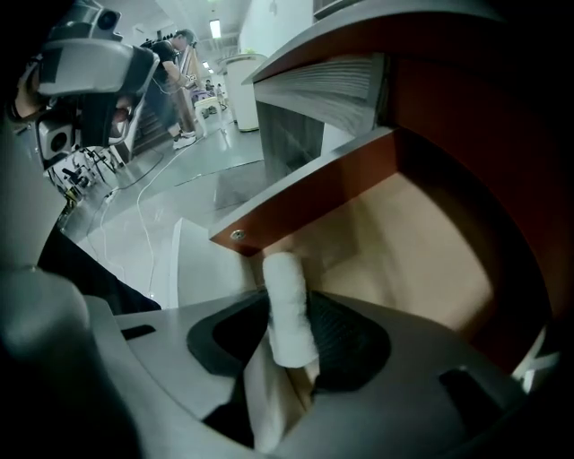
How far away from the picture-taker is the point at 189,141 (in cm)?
130.3

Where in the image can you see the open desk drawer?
[421,242]

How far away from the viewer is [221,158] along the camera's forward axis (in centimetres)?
99.9

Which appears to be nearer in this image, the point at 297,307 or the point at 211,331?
the point at 211,331

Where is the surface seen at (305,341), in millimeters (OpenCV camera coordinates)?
(13, 87, 85)

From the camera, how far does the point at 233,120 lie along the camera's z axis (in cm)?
151.8

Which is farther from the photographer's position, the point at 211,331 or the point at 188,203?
the point at 188,203

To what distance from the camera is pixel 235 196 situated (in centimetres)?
84.4

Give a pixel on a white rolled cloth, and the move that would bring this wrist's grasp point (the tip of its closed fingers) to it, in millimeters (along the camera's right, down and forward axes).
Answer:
(289,309), offset (8, 8, -15)

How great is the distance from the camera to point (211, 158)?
1.027 meters

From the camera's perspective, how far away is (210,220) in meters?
0.810

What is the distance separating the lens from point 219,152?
3.477ft

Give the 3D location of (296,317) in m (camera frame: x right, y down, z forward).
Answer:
(0.007, 0.068, 0.090)

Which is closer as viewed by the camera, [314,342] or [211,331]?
[211,331]

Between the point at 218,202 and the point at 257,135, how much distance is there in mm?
819

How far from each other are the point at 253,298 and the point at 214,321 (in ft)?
0.108

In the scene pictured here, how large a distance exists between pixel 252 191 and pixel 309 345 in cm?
87.5

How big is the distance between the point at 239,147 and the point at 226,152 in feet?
0.396

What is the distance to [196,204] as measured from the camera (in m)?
0.793
